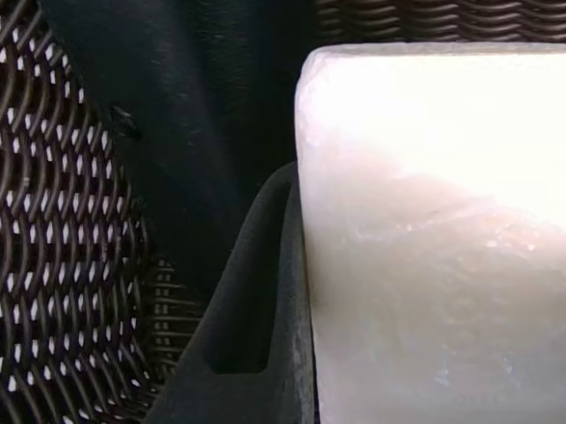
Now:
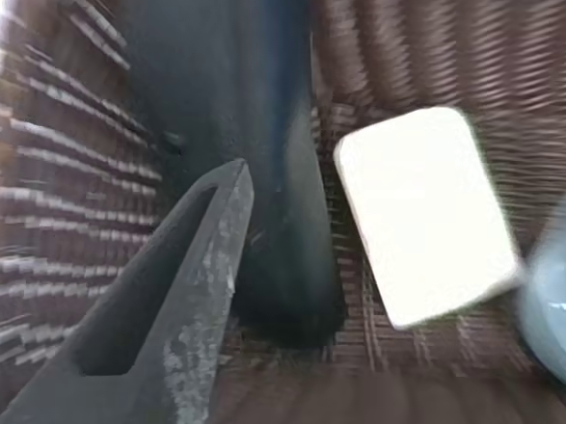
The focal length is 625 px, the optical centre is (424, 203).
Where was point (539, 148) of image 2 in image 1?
out of view
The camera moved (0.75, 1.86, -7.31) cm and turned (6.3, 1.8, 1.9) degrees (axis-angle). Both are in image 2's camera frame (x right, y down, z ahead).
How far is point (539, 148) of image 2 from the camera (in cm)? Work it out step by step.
Same point in image 1: out of view, so can't triangulate
Depth ≈ 31.6 cm
